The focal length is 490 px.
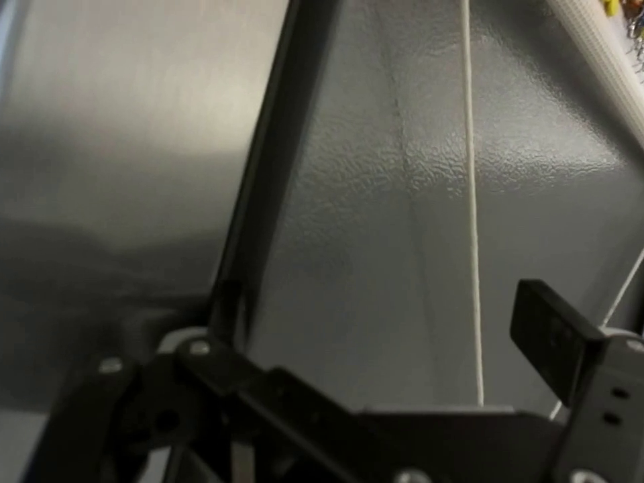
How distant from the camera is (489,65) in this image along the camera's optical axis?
0.668 feet

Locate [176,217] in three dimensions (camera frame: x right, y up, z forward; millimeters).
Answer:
(-40, 7, 133)

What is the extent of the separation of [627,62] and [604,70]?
17 mm

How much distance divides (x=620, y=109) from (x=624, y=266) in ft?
0.397

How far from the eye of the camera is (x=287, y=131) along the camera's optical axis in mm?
151

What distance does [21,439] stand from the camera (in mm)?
120

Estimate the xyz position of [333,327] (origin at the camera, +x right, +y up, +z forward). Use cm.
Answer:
(0.4, -3.2, 18.2)

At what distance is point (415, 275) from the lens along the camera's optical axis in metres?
0.206

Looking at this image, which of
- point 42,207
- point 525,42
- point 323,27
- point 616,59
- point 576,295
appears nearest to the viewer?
point 42,207

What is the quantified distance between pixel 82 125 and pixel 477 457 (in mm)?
108

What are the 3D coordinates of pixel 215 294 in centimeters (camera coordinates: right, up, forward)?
(-3.3, -1.6, 14.8)

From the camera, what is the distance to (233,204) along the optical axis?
14.5cm

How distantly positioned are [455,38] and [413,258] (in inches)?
3.32

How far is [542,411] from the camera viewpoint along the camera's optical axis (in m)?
0.324

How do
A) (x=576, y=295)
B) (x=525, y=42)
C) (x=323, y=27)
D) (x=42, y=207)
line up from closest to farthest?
(x=42, y=207) < (x=323, y=27) < (x=525, y=42) < (x=576, y=295)

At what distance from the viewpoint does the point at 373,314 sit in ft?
0.640

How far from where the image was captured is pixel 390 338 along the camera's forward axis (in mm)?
206

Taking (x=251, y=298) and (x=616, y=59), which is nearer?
(x=251, y=298)

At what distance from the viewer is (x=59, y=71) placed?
4.15 inches

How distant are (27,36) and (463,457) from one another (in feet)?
0.390

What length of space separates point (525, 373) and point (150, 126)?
0.852ft

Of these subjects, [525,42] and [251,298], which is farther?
[525,42]

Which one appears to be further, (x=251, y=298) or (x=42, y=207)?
(x=251, y=298)
